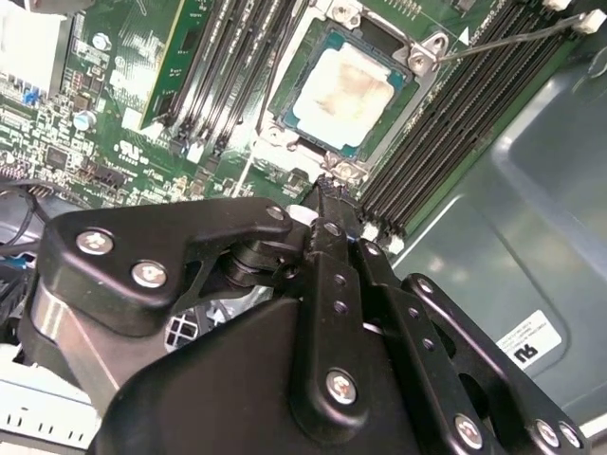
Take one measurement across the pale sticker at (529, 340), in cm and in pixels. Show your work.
Actual span ≈ 1.5 cm
Edge pixels: (518, 326), (541, 356)
Apparent span = sqrt((541 - 518)^2 + (356 - 326)^2) = 38 px
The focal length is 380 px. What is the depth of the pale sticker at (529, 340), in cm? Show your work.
Distance = focal length * actual span / apparent span = 380 * 1.5 / 38 = 15.0 cm
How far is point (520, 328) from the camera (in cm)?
15.7
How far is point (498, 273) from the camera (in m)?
0.179
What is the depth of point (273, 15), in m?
0.180
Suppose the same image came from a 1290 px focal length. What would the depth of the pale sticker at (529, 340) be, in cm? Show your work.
Distance = focal length * actual span / apparent span = 1290 * 1.5 / 38 = 50.9 cm
